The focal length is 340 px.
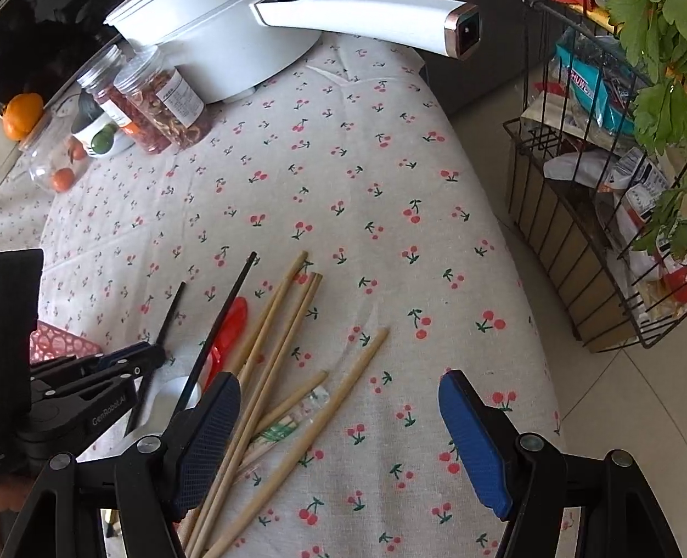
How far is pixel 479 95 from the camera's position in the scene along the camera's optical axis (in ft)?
2.00

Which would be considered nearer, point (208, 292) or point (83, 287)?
point (208, 292)

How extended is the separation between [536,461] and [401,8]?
244mm

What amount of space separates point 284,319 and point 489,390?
133mm

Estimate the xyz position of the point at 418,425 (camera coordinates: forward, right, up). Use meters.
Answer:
(0.166, 0.041, -0.078)

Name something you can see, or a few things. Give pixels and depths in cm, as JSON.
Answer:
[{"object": "white pot", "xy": [224, 29], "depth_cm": 24.8}]

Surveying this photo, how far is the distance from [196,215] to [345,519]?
0.27 meters

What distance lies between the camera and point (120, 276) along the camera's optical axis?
28.7 centimetres

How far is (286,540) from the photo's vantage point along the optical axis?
0.504ft

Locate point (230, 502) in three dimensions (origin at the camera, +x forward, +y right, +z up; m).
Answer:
(0.174, -0.073, -0.143)

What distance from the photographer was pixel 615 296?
0.844 ft

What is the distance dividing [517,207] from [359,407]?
1.315 feet

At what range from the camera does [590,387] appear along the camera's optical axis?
39.4cm

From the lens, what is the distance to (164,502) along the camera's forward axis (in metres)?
0.05

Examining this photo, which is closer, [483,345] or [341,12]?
[483,345]

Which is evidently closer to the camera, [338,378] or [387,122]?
[338,378]

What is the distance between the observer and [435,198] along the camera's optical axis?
219 mm

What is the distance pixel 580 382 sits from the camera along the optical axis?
15.78 inches
